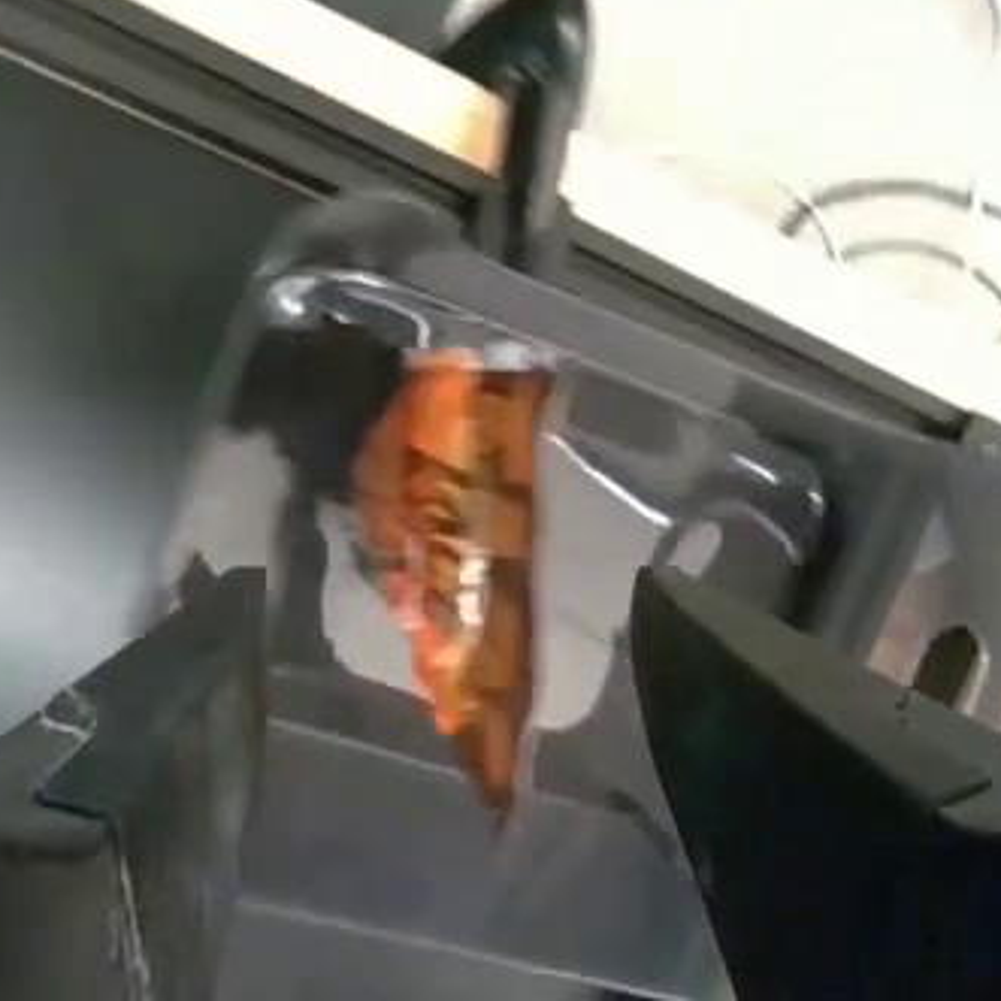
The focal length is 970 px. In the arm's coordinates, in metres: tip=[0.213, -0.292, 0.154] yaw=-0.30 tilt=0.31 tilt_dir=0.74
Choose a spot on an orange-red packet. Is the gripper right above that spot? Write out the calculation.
Orange-red packet: pixel (464, 551)
Going straight down, the gripper lands at: (316, 456)
Error right in the picture ≈ 0.021 m
Error up in the picture ≈ -0.010 m
Picture right, in the arm's axes = (cos(yaw), sin(yaw)) = (cos(-0.30), sin(-0.30)) = (0.955, -0.296)
Picture up, in the arm's axes = (-sin(yaw), cos(yaw)) = (0.296, 0.955)
Move = error right × picture right + error up × picture up = 0.021 × (0.955, -0.296) + (-0.010) × (0.296, 0.955) = (0.017, -0.016) m
Target = tip + move = (0.213, -0.292) + (0.017, -0.016) = (0.230, -0.308) m
Length of the move = √(0.017² + (-0.016)²) = 0.023 m
Lined up (within 0.02 m)? 0.023 ≥ 0.02, so no
